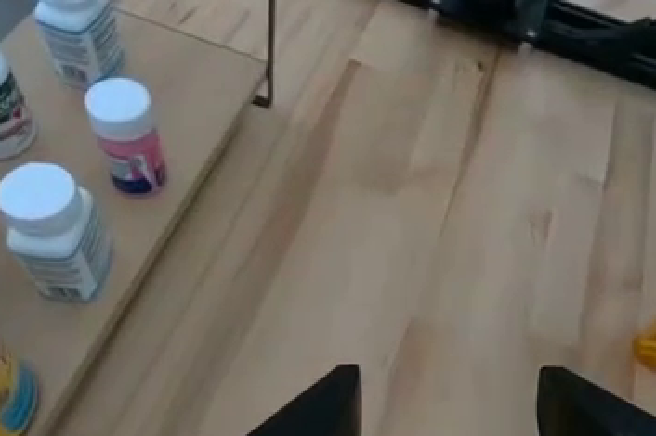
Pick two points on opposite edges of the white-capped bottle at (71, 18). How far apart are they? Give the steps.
True span: about 5.2 cm
Edge pixels: (41, 30), (111, 4)
Span in pixels = sqrt((111 - 41)^2 + (30 - 4)^2) = 75 px
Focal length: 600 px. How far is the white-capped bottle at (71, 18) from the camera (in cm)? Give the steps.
Distance from the camera = focal length * true span / span in pixels = 600 * 5.2 / 75 = 41.6 cm
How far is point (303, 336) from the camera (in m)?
0.450
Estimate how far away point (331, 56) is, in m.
0.609
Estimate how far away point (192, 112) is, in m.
0.479
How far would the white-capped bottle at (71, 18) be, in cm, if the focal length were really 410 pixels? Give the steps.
Distance from the camera = focal length * true span / span in pixels = 410 * 5.2 / 75 = 28.4 cm
